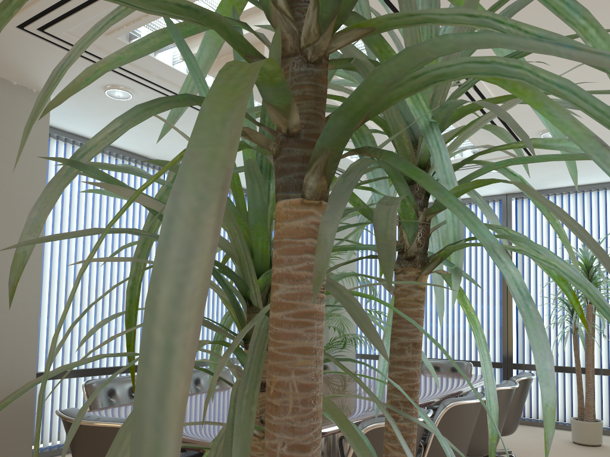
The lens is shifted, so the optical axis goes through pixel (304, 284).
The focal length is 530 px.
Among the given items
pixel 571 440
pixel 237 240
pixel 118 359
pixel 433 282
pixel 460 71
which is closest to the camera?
pixel 460 71

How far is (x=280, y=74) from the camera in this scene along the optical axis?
365mm

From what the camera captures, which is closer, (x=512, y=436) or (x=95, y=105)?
(x=95, y=105)

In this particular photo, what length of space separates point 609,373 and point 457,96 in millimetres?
6720

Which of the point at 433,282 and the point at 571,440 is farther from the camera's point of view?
the point at 571,440

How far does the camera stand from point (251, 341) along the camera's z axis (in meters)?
0.45

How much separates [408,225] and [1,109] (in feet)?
13.8

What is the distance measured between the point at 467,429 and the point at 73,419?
220 cm

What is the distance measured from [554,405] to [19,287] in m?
4.17

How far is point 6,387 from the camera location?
386 cm

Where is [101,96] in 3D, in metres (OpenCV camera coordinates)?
(-1.62, -1.49, 4.17)

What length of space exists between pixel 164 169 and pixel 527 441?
20.6ft

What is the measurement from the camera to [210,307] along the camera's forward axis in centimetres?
665

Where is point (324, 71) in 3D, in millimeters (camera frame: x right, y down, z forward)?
(17, -184, 452)

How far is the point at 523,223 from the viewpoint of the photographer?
706 cm

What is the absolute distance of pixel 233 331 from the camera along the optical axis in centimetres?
706

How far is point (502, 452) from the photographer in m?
4.91

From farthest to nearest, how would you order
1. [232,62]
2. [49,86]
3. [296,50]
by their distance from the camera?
[49,86]
[296,50]
[232,62]

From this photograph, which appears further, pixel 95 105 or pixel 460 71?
pixel 95 105

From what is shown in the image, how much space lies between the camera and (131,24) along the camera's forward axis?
123 inches

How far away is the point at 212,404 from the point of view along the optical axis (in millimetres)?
3367

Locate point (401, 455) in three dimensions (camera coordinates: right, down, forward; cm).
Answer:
(11, 19, 60)

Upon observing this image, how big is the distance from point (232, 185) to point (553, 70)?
373 cm
